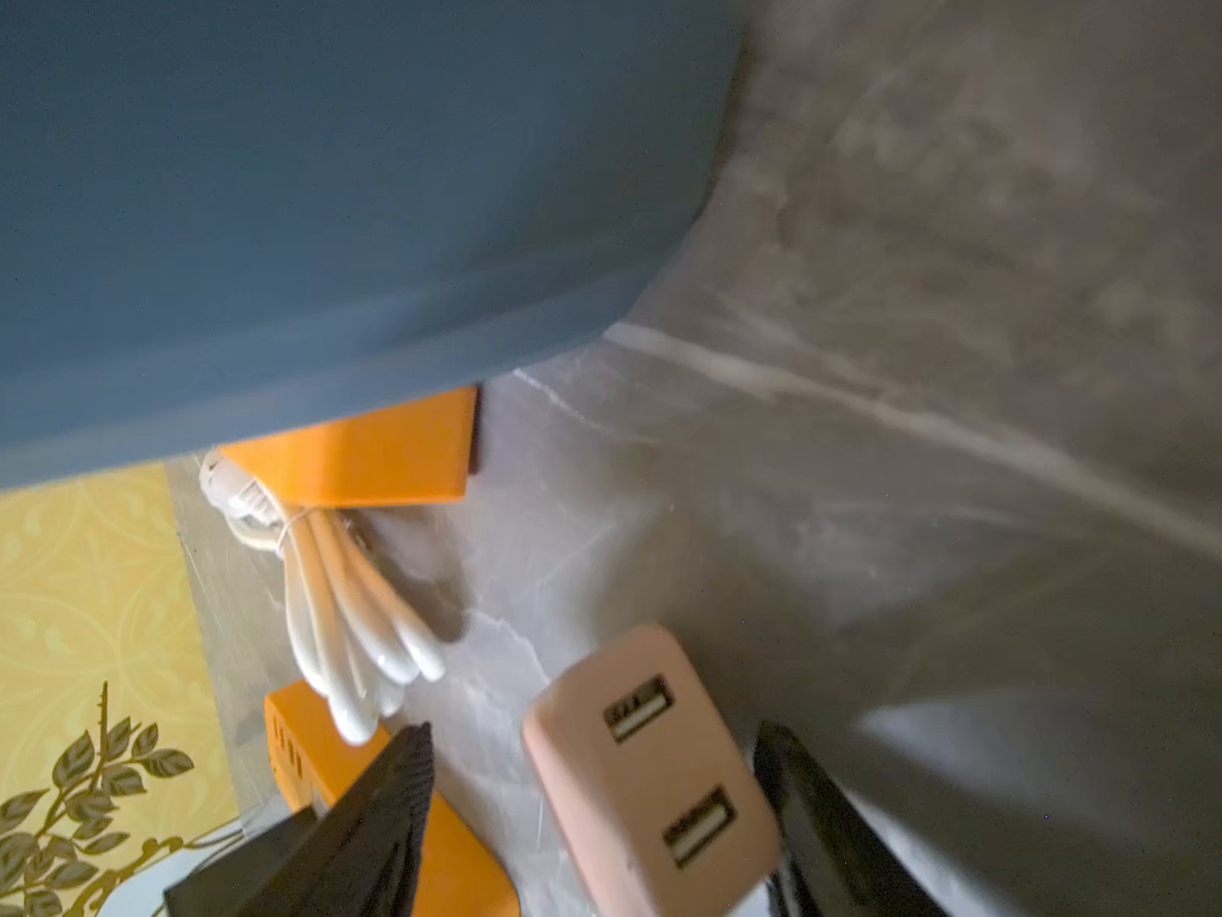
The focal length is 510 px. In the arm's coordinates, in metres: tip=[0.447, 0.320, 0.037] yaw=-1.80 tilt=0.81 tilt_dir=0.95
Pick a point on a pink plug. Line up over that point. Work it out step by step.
Pink plug: pixel (653, 777)
Where the gripper would land: (583, 754)
Error right in the image ~ 0.017 m
Error up in the image ~ 0.007 m, after correcting for the viewing angle (in raw pixels, the point is below the landing spot)
Image right, in the arm's axes = (cos(yaw), sin(yaw)) = (cos(-1.80), sin(-1.80)) = (-0.227, -0.974)
Image up, in the arm's axes = (-sin(yaw), cos(yaw)) = (0.974, -0.227)
Move = error right * image right + error up * image up = 0.017 * (-0.227, -0.974) + 0.007 * (0.974, -0.227) = (0.003, -0.018) m
New position = tip + move = (0.447, 0.320) + (0.003, -0.018) = (0.450, 0.302) m
Length of the move = sqrt(0.003**2 + (-0.018)**2) = 0.018 m
Lined up already (within 0.02 m)? 0.018 < 0.02, so yes
